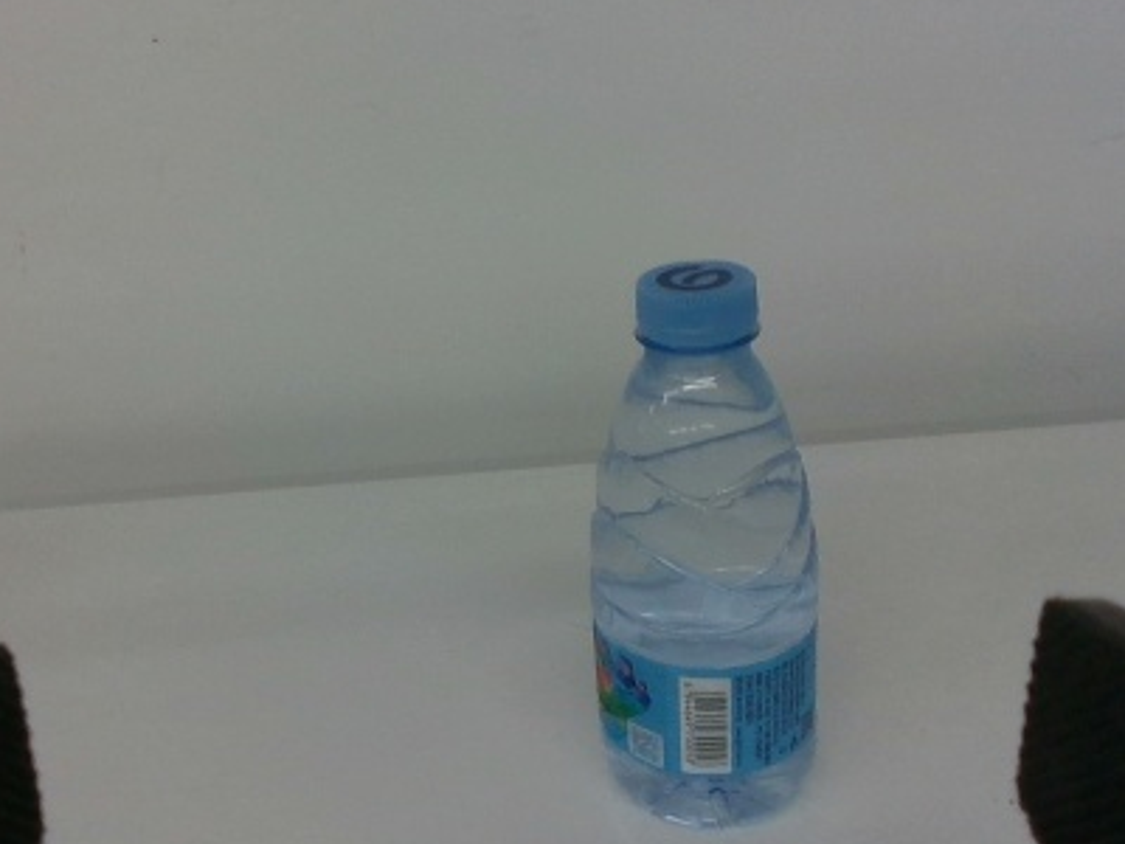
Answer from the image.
In standard image coordinates, where y grows downward, which of the blue cap @ <693, 293> or the bottle @ <704, 578> has the smaller y value?
a: the blue cap b: the bottle
Answer:
a: the blue cap
After setting the jaws for the blue cap @ <693, 293> and then reaching for the bottle @ <704, 578>, is the jaw gap too narrow or too wide?
a: too wide b: too narrow
Answer:
b: too narrow
If a report wrongly lists one of the bottle @ <704, 578> or the blue cap @ <693, 293> as the smaller, which one does it list?
a: the bottle b: the blue cap
Answer:
a: the bottle
